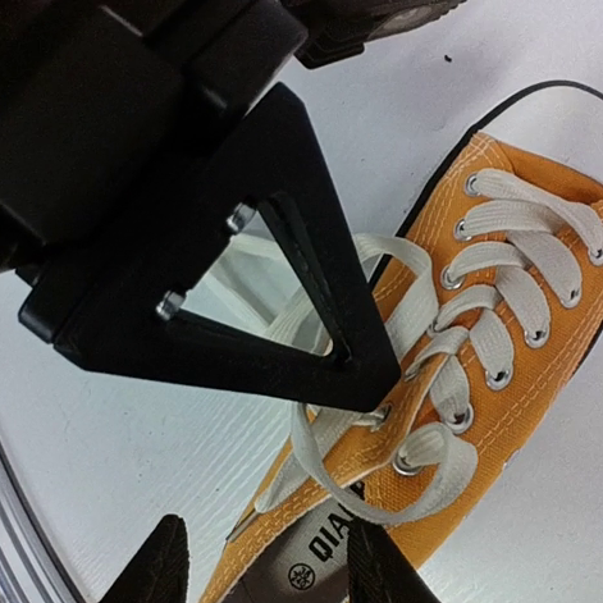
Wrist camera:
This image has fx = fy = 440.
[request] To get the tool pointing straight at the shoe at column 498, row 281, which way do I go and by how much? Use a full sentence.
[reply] The planar move that aligns the end effector with the shoe at column 498, row 281 is 6.5 cm to the right and 4.2 cm up.
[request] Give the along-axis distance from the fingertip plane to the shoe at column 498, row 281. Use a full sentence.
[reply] The along-axis distance from the fingertips to the shoe at column 498, row 281 works out to 4.7 cm.
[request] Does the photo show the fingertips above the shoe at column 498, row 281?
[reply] No.
